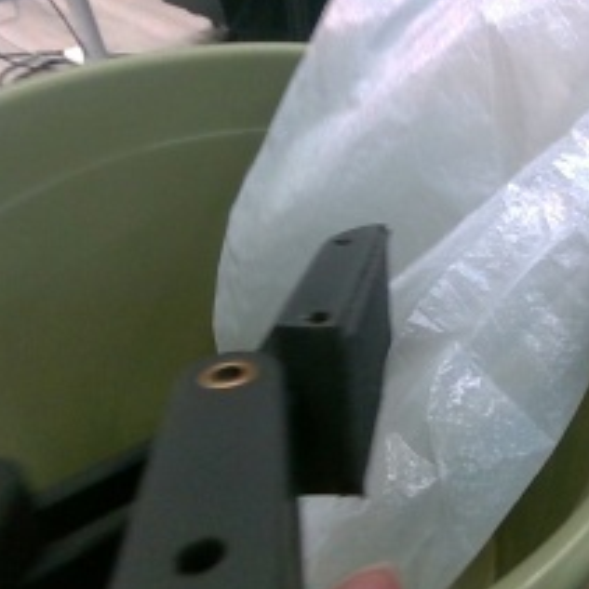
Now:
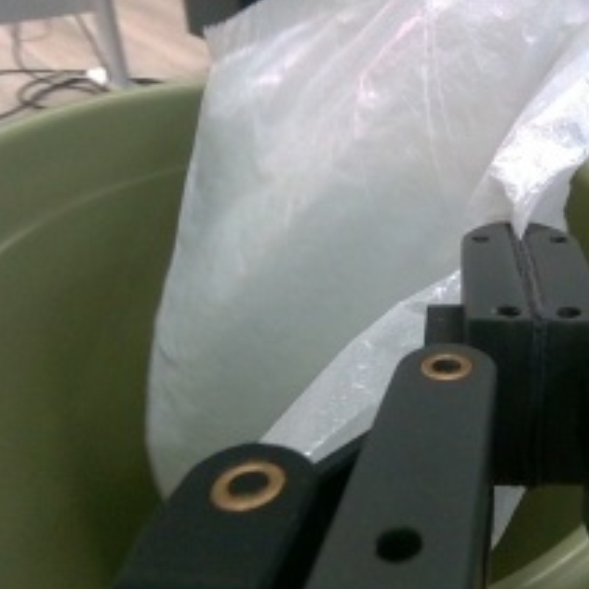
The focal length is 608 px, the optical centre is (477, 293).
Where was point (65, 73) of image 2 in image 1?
[42, 56]
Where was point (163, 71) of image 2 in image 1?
[141, 44]
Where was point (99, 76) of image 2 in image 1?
[76, 56]
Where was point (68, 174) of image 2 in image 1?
[1, 172]
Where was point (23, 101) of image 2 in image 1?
[4, 88]
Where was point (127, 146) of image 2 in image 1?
[63, 135]
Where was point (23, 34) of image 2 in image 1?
out of view
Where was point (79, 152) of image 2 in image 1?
[9, 146]
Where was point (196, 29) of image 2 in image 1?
out of view
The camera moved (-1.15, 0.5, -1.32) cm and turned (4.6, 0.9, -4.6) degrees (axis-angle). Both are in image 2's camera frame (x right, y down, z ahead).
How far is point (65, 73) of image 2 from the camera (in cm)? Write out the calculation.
In image 1: (42, 56)
Lens distortion: small
With the camera's turn undone = (42, 56) rotated by (-4.6, -0.9, 4.6) degrees = (59, 75)
Shift in x = 59 − 65 = -6 px, too small to triangulate
Depth ≈ 187.0 cm
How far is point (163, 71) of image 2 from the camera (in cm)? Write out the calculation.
In image 1: (141, 44)
Lens distortion: small
With the camera's turn undone = (141, 44) rotated by (-4.6, -0.9, 4.6) degrees = (158, 72)
Shift in x = 158 − 163 = -5 px, too small to triangulate
Depth ≈ 202.4 cm
